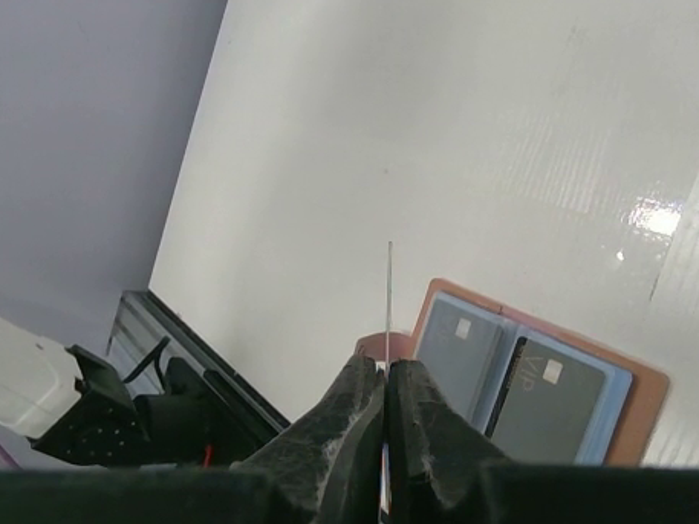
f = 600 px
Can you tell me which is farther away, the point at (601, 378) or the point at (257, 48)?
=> the point at (257, 48)
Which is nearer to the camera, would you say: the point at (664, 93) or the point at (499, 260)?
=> the point at (664, 93)
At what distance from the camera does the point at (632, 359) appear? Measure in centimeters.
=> 27.3 cm
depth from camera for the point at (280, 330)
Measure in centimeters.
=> 50.8 cm
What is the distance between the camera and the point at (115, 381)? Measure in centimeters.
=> 51.3 cm
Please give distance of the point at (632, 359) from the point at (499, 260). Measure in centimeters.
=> 9.8 cm
